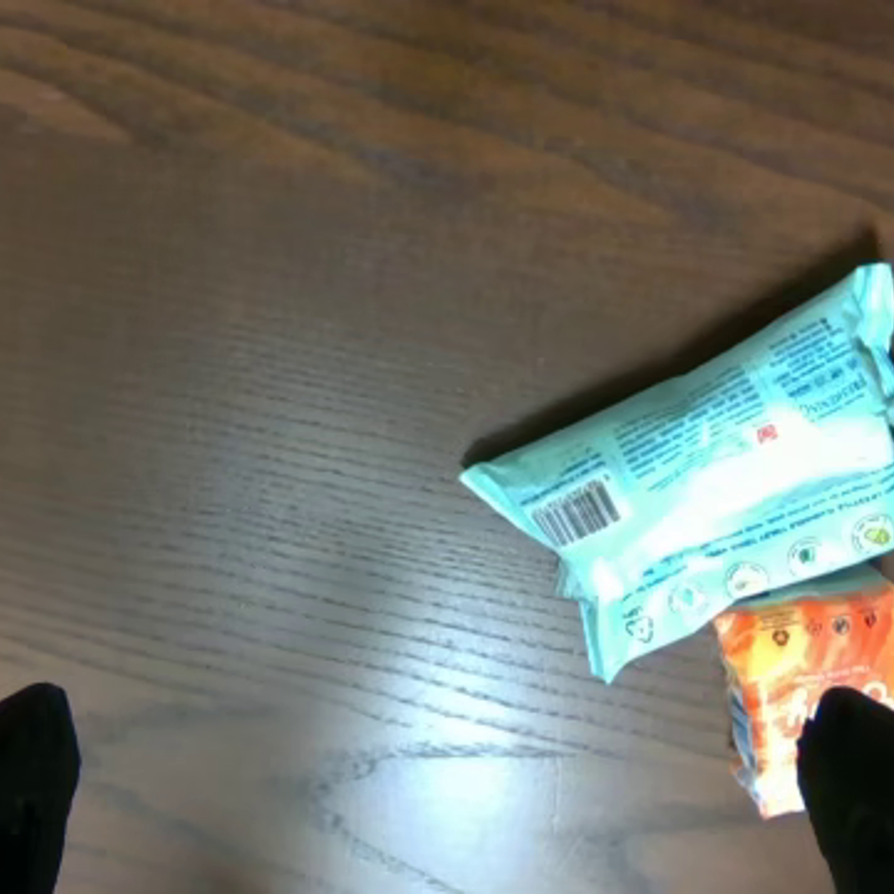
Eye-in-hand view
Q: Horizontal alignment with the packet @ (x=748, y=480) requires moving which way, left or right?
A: Right
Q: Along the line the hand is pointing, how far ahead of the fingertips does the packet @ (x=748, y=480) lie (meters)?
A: 0.131 m
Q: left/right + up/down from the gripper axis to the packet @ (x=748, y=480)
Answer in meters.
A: 0.091 m to the right and 0.037 m down
